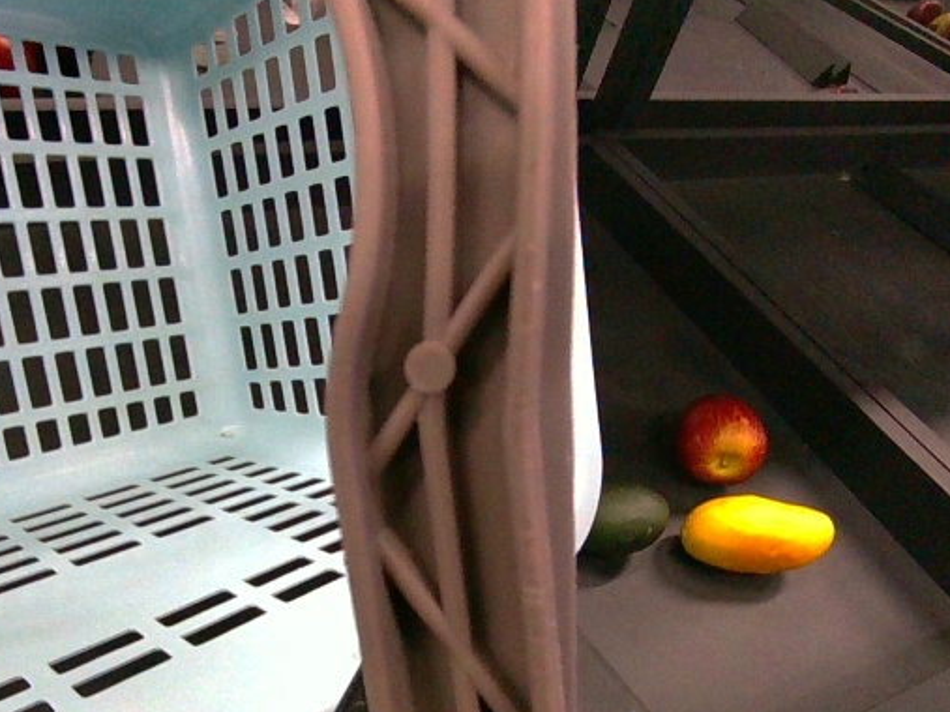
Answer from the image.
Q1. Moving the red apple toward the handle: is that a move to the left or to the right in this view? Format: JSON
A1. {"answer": "left"}

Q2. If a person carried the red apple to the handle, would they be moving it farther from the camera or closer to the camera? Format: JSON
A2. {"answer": "closer"}

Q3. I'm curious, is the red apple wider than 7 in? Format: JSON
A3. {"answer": false}

